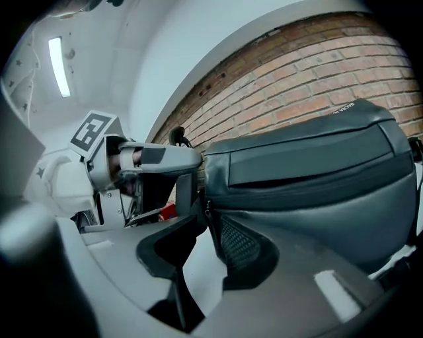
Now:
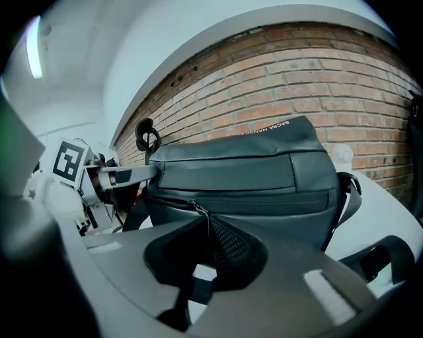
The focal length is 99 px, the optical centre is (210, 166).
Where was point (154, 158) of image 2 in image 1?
[213, 151]
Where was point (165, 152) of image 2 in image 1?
[227, 143]
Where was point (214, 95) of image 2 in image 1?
[248, 97]
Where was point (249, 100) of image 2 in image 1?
[286, 97]
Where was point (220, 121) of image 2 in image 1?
[258, 123]
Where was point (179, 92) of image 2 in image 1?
[209, 100]
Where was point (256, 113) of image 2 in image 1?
[296, 111]
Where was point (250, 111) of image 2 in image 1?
[290, 108]
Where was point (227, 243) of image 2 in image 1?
on the gripper
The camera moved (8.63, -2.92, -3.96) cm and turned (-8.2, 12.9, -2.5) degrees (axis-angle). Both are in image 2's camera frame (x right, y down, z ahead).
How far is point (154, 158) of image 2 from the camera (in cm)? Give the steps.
In image 1: (213, 151)
Lens distortion: too large to triangulate
Depth by eye ≈ 19.3 cm
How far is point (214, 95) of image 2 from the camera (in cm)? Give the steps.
In image 1: (248, 97)
Lens distortion: too large to triangulate
Depth by eye ≈ 41.8 cm
